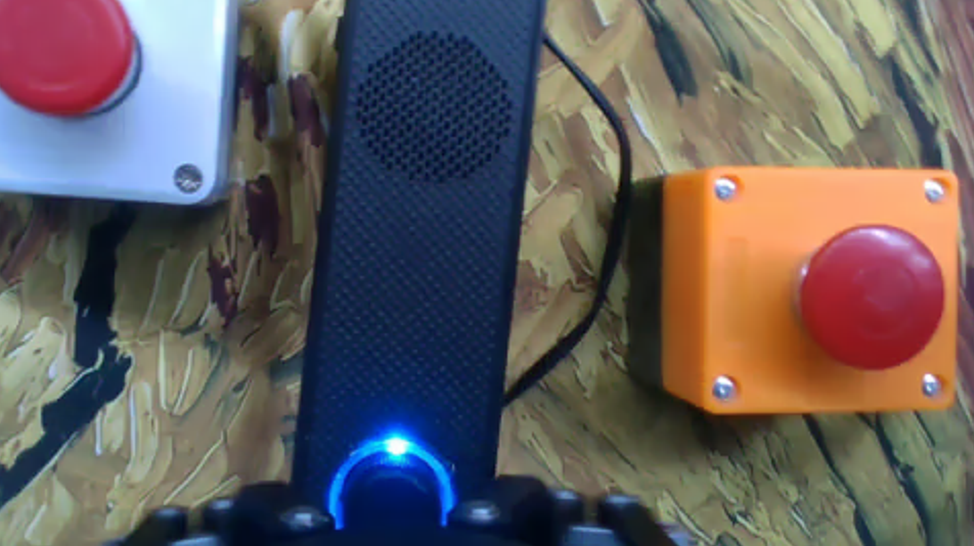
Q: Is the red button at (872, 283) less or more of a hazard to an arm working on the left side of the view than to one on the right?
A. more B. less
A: B
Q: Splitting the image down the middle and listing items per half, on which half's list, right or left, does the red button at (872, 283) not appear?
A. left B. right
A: A
